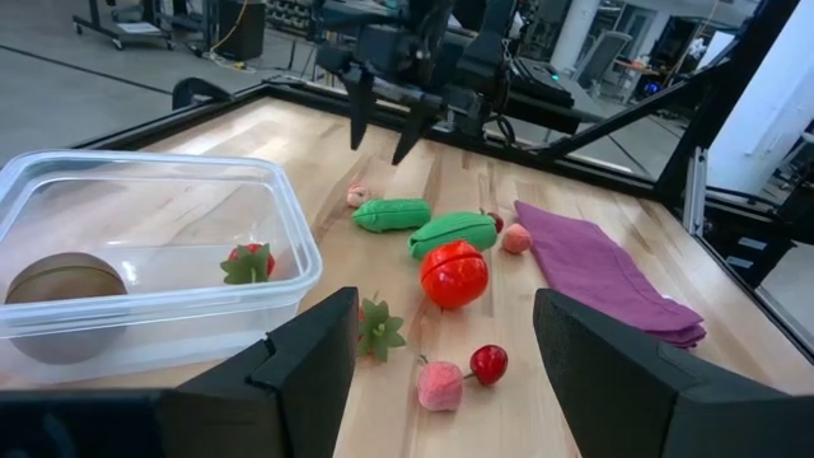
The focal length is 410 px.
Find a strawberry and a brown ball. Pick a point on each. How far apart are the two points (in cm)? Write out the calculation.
Strawberry: pixel (252, 262), depth ≈ 28.3 cm
Brown ball: pixel (64, 283), depth ≈ 22.0 cm
Difference across the image ≈ 7.9 cm
Depth difference = 28.3 − 22.0 = 6.3 cm
Total distance = √(difference across the image² + depth difference²) = √(7.9² + 6.3²) = 10.1 cm
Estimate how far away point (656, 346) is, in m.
0.07
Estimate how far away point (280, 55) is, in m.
2.57
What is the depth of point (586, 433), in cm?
8.0
